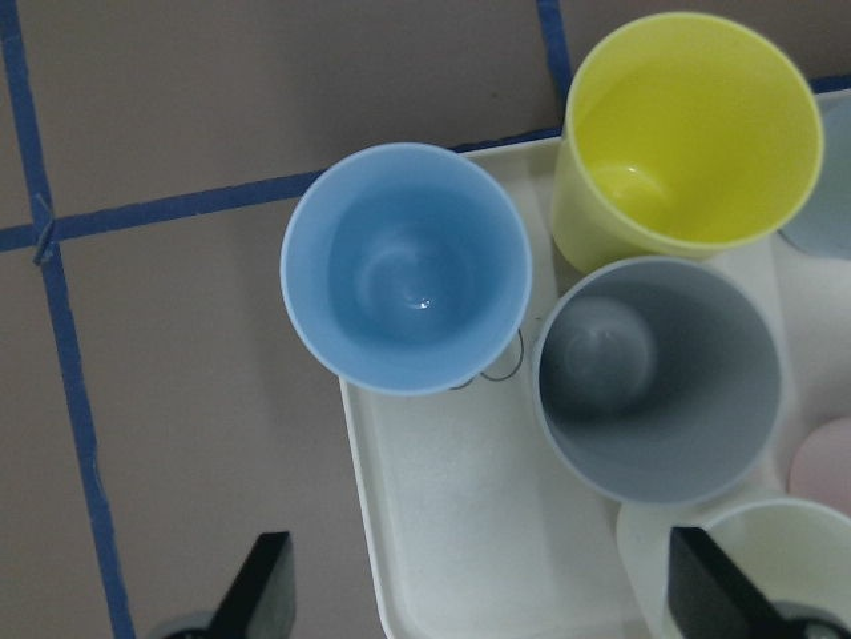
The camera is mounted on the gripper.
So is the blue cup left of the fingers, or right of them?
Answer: Left.
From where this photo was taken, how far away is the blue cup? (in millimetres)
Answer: ~263 mm.
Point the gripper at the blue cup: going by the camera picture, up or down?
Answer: Up.
